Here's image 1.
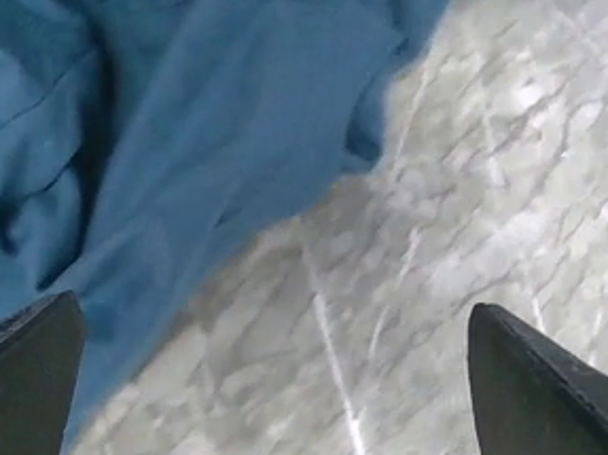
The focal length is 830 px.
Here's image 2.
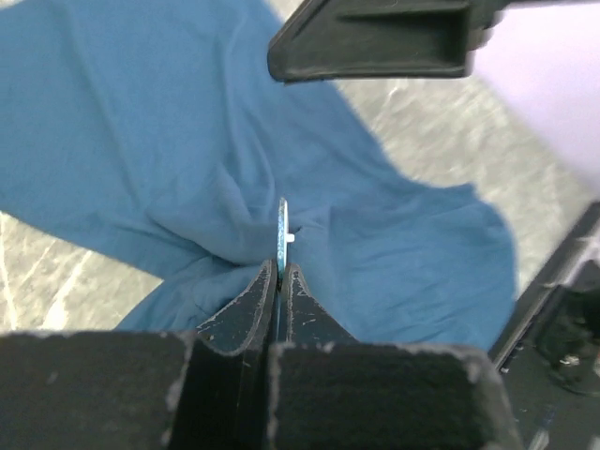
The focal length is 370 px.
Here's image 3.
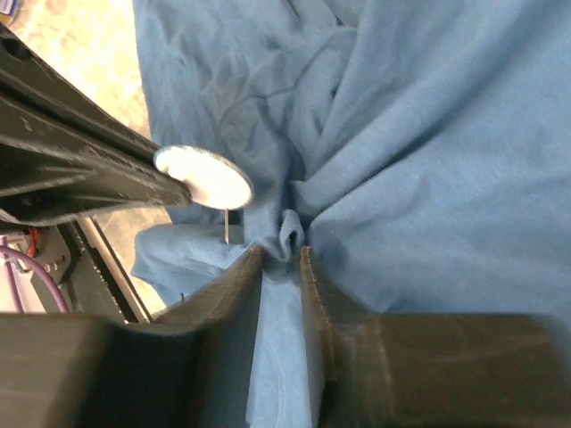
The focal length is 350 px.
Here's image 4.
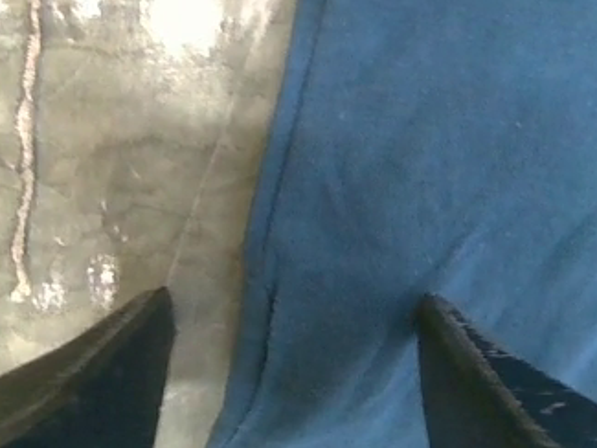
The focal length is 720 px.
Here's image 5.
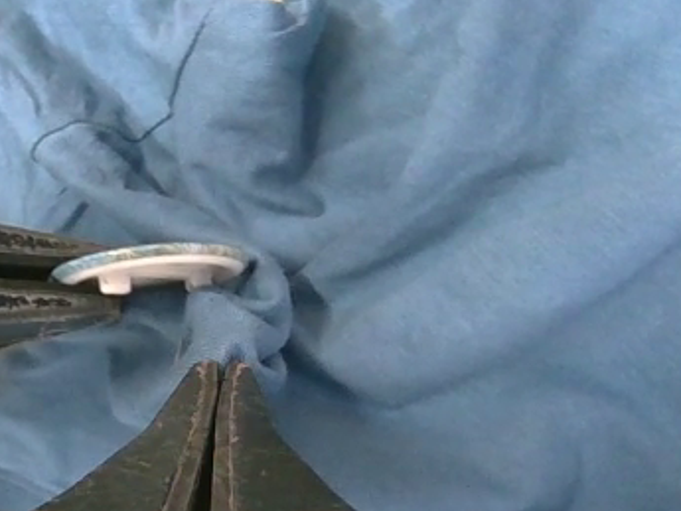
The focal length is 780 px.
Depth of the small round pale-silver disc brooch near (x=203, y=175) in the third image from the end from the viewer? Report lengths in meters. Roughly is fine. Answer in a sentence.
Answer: In camera coordinates, the small round pale-silver disc brooch near (x=203, y=175) in the third image from the end has a depth of 0.15 m.
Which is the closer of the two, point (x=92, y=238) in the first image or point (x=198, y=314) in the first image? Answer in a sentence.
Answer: In the depth comparison of point (x=92, y=238) in the first image and point (x=198, y=314) in the first image, the closer one is point (x=92, y=238) in the first image.
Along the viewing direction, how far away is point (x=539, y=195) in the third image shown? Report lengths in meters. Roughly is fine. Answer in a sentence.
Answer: The estimated depth of point (x=539, y=195) in the third image shown from the camera is 0.14 m.
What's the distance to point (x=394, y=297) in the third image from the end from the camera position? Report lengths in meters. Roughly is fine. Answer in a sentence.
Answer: Along the camera's viewing axis, point (x=394, y=297) in the third image from the end is 0.17 m out.
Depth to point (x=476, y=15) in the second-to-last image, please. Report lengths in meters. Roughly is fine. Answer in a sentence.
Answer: Point (x=476, y=15) in the second-to-last image appears at a camera distance of 0.14 m.
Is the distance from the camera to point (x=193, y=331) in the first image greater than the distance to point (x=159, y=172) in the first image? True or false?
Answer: true
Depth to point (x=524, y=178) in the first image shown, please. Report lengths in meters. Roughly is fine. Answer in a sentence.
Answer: The distance between the lens and point (x=524, y=178) in the first image shown is 0.29 m.
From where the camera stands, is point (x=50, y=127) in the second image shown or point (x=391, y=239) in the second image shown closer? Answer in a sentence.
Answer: Of point (x=50, y=127) in the second image shown and point (x=391, y=239) in the second image shown, nearest the camera position is point (x=50, y=127) in the second image shown.
